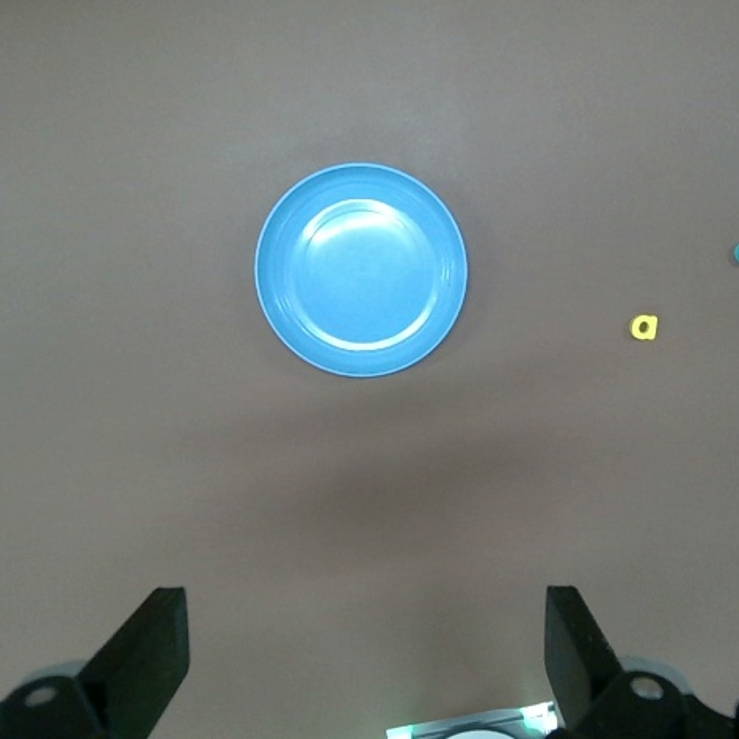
[INFO] the blue plate - width (m): 0.196
